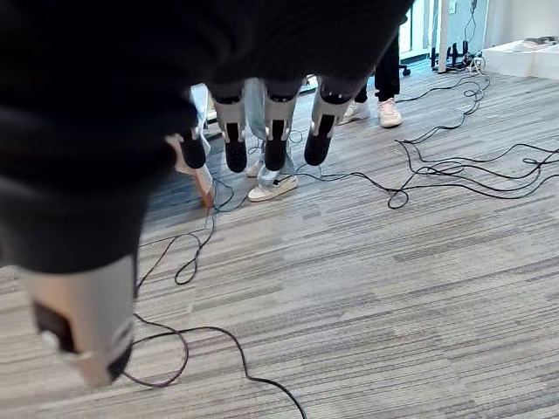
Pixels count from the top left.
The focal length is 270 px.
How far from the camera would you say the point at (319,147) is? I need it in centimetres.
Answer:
16
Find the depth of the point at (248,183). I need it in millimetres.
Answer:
1212
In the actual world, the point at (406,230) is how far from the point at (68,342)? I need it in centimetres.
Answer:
94
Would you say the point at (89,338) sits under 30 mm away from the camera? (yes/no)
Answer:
no
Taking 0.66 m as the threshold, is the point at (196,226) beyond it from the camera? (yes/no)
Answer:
yes
